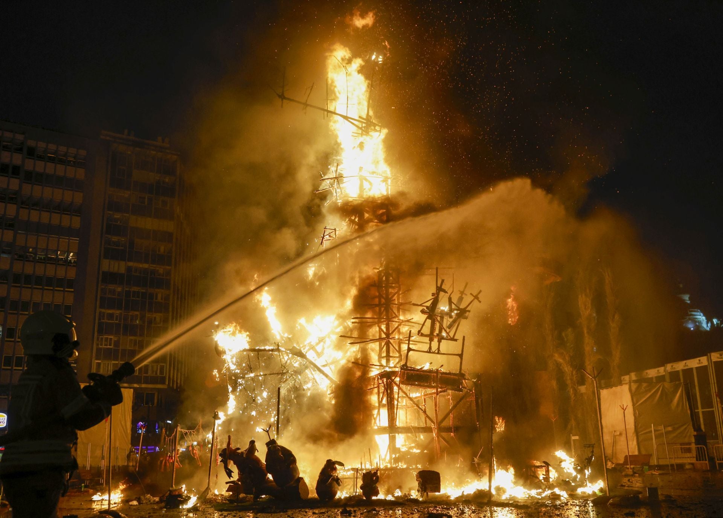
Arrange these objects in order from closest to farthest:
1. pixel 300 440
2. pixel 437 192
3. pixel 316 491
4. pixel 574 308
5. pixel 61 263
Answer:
pixel 316 491, pixel 300 440, pixel 437 192, pixel 574 308, pixel 61 263

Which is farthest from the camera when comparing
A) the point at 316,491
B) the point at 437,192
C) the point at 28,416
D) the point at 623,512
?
the point at 437,192

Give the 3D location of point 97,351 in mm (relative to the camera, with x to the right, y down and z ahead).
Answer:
(-31932, 11191, 66062)

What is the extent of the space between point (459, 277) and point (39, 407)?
2705 cm

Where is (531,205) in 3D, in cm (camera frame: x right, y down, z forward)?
(1056, -332, 3397)

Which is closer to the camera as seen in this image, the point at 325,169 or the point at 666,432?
the point at 666,432

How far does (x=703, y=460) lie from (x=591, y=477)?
6.41 meters

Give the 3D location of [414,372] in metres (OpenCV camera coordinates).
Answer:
(2.27, 4.85, 23.38)

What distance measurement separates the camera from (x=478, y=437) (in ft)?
84.5

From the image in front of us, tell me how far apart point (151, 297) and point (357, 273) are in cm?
5131

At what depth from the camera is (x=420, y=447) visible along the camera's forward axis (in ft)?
84.7

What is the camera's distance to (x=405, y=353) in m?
29.5

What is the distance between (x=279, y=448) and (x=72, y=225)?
5877 centimetres

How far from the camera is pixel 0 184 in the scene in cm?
6381

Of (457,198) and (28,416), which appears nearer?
(28,416)

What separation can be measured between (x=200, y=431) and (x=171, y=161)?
47.7m

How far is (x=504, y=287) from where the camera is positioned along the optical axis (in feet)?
107

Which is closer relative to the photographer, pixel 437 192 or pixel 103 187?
pixel 437 192

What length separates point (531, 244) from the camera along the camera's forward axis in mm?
33000

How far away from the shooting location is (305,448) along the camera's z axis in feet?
90.4

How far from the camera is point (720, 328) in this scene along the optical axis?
5944 cm

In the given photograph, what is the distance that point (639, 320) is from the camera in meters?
48.8

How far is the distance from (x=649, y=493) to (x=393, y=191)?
20.6 meters
